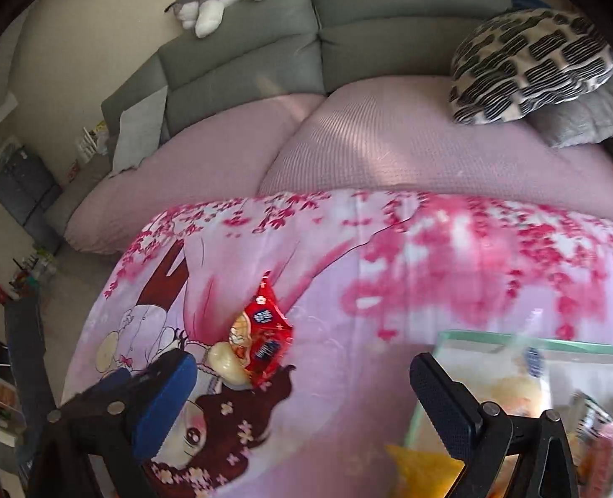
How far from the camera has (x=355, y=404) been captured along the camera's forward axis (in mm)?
162

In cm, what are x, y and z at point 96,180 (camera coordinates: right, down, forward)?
(-137.0, -50.5, 124.1)

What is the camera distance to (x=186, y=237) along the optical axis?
0.354 meters

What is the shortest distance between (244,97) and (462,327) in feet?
3.048

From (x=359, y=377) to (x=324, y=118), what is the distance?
480 millimetres

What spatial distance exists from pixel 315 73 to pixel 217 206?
633 mm

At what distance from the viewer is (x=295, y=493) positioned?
0.412 ft

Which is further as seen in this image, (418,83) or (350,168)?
(418,83)

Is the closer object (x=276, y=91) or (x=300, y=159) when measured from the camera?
(x=300, y=159)

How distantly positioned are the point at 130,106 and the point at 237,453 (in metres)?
1.647

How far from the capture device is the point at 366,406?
0.159m

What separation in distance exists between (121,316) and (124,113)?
51.62 inches

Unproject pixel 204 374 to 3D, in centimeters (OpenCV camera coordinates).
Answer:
(-9.9, 12.0, 21.4)

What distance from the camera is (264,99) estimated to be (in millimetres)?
767

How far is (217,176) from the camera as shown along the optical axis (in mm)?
504

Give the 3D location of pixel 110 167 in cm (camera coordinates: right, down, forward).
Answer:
(-130.6, -59.6, 130.8)

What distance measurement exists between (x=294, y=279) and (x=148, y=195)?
57.9 cm

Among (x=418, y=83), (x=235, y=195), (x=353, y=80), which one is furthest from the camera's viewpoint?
(x=353, y=80)

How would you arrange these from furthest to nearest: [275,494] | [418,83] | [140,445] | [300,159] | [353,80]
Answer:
1. [353,80]
2. [418,83]
3. [300,159]
4. [275,494]
5. [140,445]

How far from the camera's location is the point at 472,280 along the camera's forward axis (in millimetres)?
190

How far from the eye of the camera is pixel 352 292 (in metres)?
0.223

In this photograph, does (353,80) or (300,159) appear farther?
(353,80)

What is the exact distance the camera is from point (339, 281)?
0.235m
